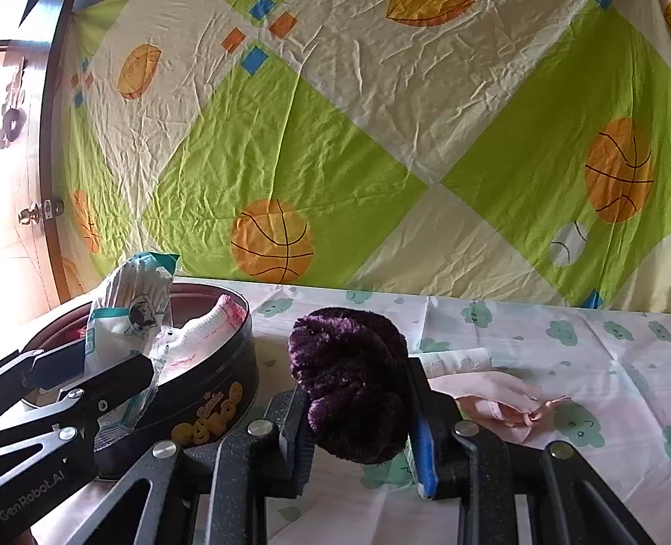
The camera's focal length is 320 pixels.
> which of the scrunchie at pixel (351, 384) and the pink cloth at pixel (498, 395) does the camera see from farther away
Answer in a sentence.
When the scrunchie at pixel (351, 384) and the pink cloth at pixel (498, 395) are compared by camera distance, the farther is the pink cloth.
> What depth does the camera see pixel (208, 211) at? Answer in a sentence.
Relative to the camera, pixel (208, 211) sits at a depth of 51.7 cm.
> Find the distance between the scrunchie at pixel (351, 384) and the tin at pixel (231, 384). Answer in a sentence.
Going straight from the scrunchie at pixel (351, 384) to the tin at pixel (231, 384) covers 17.8 cm.
